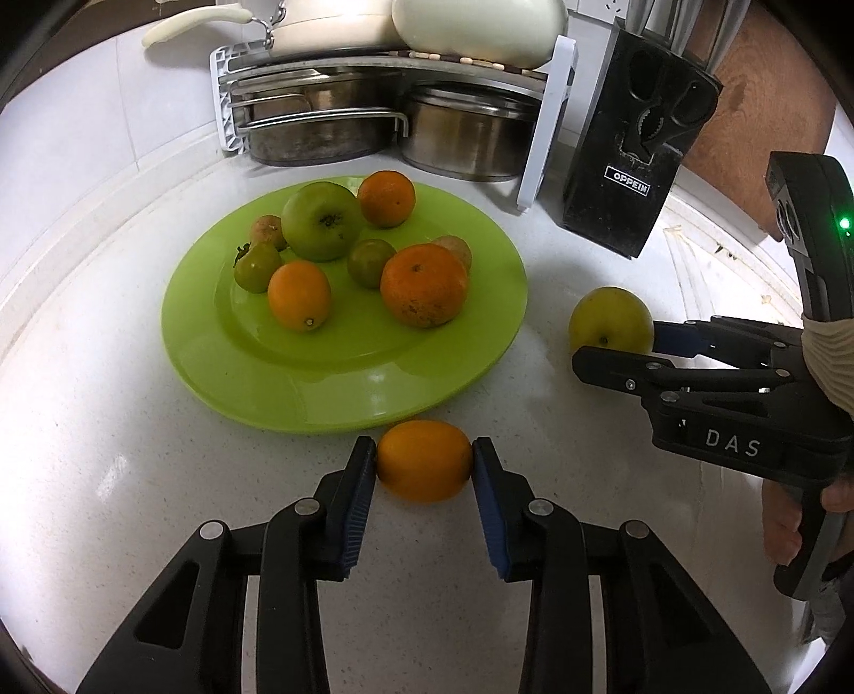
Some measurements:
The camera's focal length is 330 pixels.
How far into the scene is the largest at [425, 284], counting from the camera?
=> 14.5 cm.
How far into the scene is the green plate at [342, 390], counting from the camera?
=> 13.5 cm.
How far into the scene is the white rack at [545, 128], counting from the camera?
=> 18.7 cm.
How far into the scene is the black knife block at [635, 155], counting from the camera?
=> 18.9 cm.
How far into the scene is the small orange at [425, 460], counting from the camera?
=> 10.7 cm.
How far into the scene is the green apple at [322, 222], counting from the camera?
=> 16.7 cm.
